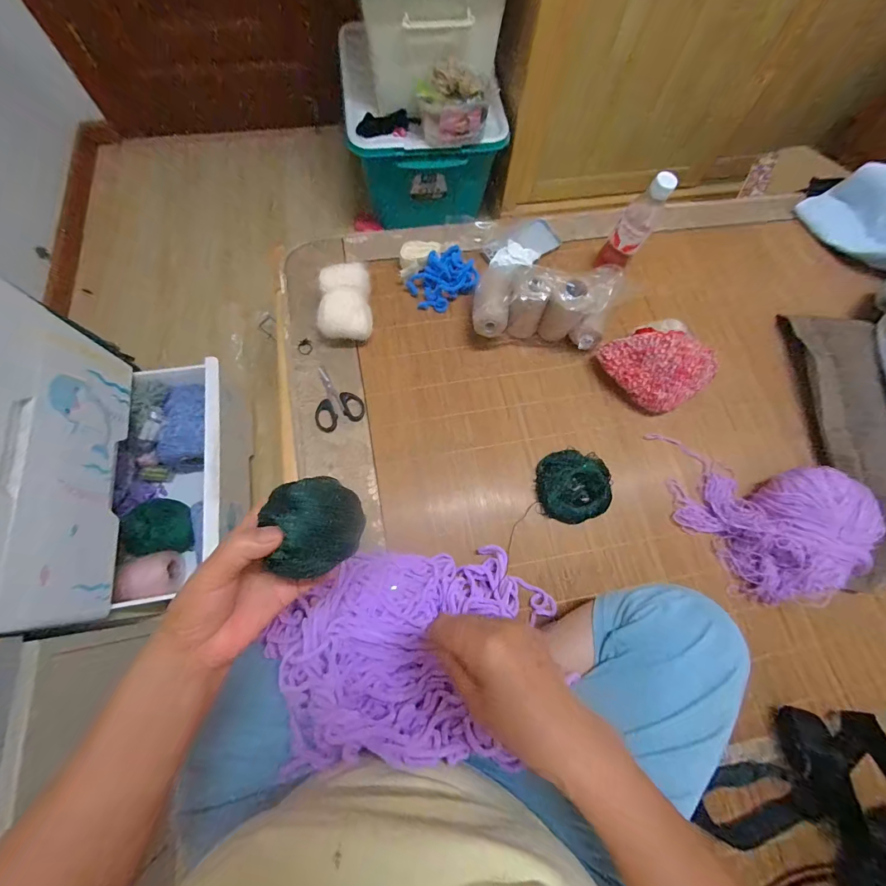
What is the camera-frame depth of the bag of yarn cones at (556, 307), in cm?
62.1
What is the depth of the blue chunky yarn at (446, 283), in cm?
66.7
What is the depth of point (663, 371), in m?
0.574
